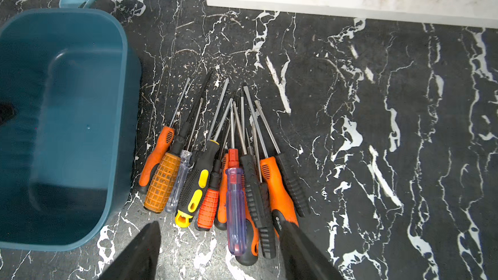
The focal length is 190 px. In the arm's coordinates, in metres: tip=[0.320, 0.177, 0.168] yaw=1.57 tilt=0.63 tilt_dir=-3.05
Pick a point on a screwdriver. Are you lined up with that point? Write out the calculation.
Screwdriver: pixel (290, 178)
Spot straight below the gripper: (230, 191)
Offset right in the picture ≈ 0.072 m
Offset up in the picture ≈ 0.012 m
Picture right, in the arm's axes = (cos(yaw), sin(yaw)) = (cos(1.57), sin(1.57)) = (0.001, 1.000)
Picture up, in the arm's axes = (-sin(yaw), cos(yaw)) = (-1.000, 0.001)
Move = offset right * picture right + offset up * picture up = 0.072 * (0.001, 1.000) + 0.012 * (-1.000, 0.001) = (-0.012, 0.072) m
Target = tip + move = (0.320, 0.177) + (-0.012, 0.072) = (0.308, 0.249) m
Distance to move = sqrt((-0.012)^2 + 0.072^2) = 0.073 m
Lined up (within 0.02 m)? 0.073 >= 0.02, so no
